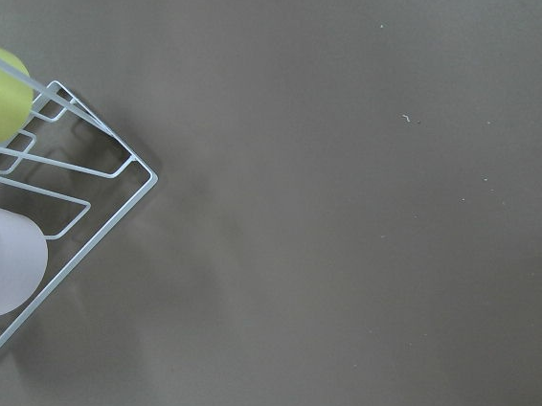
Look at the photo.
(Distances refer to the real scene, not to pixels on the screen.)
point-to-point distance pixel column 498, row 35–pixel column 262, row 374	357 mm.
depth at pixel column 93, row 246	395 mm.
measured depth of pixel column 262, row 374	371 mm.
distance pixel column 93, row 246 to pixel column 412, row 297	279 mm.
Distance (pixel column 374, row 90, pixel column 126, row 58)	228 mm.
depth of pixel column 18, row 187	407 mm.
pixel column 412, row 297 distance to camera	370 mm.
pixel column 498, row 35 depth (from camera)	391 mm.
